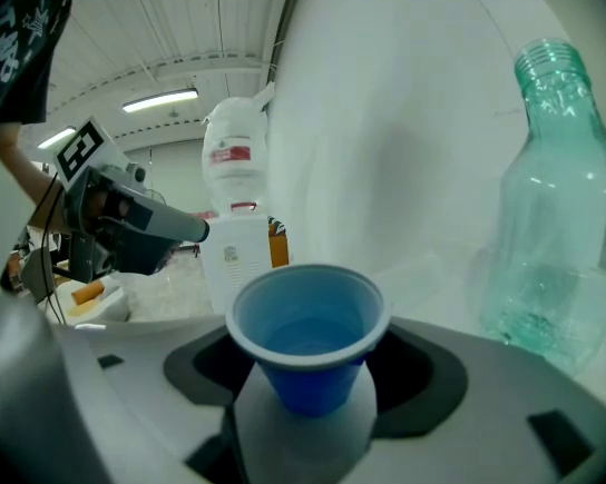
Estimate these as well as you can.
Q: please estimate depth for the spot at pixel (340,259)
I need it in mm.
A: Roughly 665 millimeters.
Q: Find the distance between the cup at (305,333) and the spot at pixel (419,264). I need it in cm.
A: Roughly 20.9 centimeters.
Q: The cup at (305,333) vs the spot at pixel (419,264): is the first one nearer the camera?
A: Yes.
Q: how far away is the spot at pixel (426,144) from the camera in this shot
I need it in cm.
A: Roughly 24.4 centimeters.
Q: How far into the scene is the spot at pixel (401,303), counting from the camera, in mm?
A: Roughly 173 millimeters.
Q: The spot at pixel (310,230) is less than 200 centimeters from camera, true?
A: Yes.
